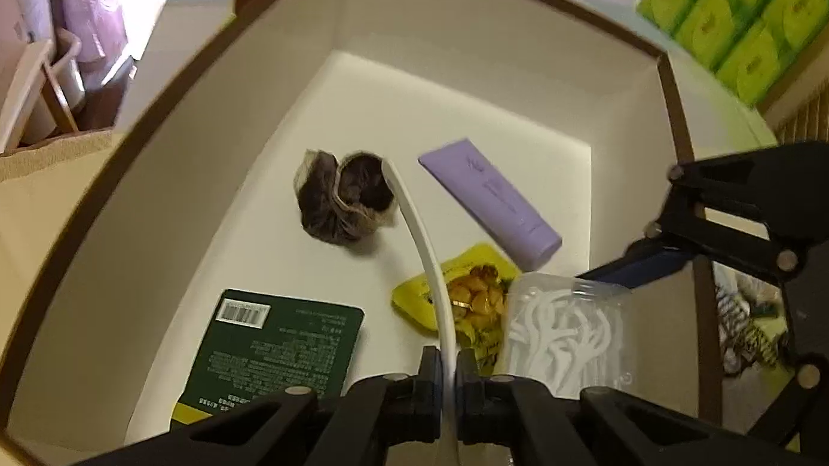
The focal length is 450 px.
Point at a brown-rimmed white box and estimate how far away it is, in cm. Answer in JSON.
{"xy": [491, 47], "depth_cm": 31.3}
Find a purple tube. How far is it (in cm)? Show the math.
Pixel: (491, 202)
Edge pixels: (473, 219), (511, 183)
Size in the image = √((511 − 473)² + (219 − 183)²) = 52 px
Physical size ≈ 3.5 cm
Depth = focal length × physical size ÷ size in the image = 450 × 3.5 ÷ 52 = 30.3 cm
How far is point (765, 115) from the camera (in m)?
0.921
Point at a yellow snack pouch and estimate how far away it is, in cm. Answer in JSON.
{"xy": [477, 287], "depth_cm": 25.8}
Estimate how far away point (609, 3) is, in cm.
57.4
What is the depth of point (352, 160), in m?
0.225
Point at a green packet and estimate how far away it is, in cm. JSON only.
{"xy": [275, 353], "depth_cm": 19.8}
